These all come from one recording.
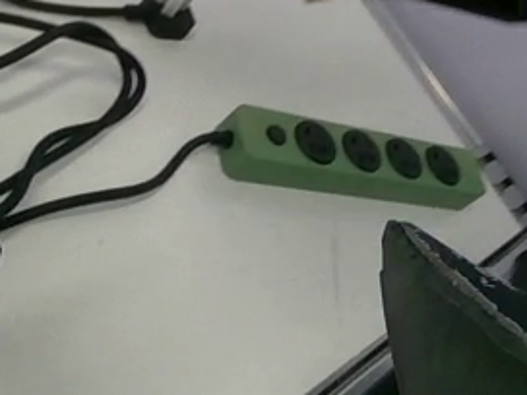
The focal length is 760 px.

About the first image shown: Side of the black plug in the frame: left.
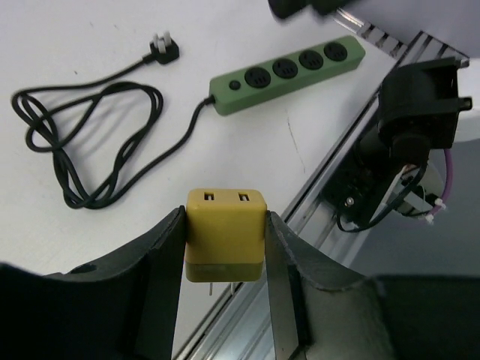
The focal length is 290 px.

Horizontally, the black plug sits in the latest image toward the left.
